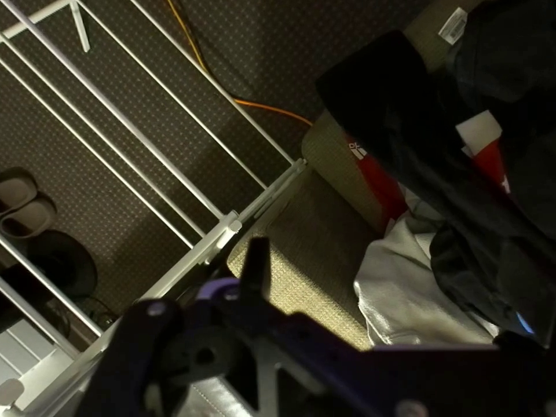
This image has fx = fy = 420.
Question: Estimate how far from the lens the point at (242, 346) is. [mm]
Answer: 107

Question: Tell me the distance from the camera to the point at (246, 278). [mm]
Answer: 128

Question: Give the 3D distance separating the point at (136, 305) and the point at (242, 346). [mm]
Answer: 29

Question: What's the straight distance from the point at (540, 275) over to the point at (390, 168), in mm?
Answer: 437

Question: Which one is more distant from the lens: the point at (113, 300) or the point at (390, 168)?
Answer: point at (113, 300)

